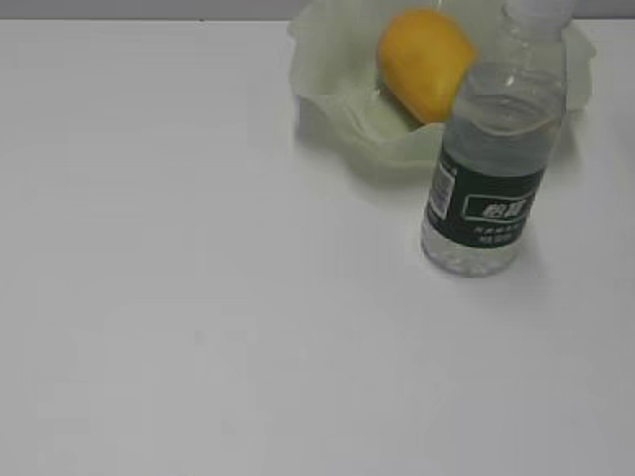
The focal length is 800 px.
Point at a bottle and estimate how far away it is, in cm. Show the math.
Location: (511, 102)
Endpoints: (453, 101), (557, 136)
Apparent size = √((557 - 453)² + (136 - 101)²) = 110 px
Actual size ≈ 5.5 cm
Distance from the camera = focal length × actual size / apparent size = 800 × 5.5 / 110 = 40.0 cm
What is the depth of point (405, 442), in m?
0.401
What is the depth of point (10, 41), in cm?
65.7
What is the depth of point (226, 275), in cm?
47.9
